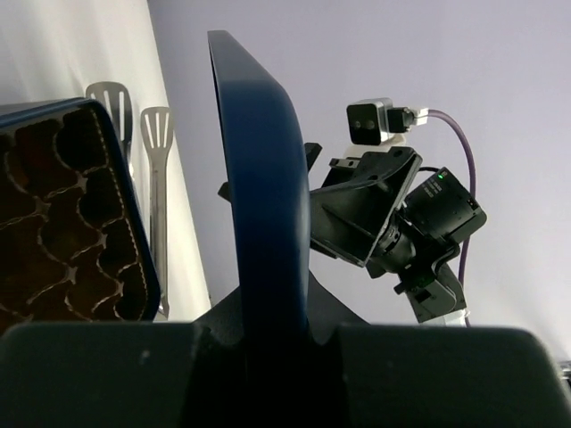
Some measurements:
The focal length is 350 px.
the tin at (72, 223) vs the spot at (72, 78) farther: spot at (72, 78)
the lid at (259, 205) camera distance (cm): 6.1
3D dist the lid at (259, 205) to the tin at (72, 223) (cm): 21.8
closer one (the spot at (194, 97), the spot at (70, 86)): spot at (70, 86)
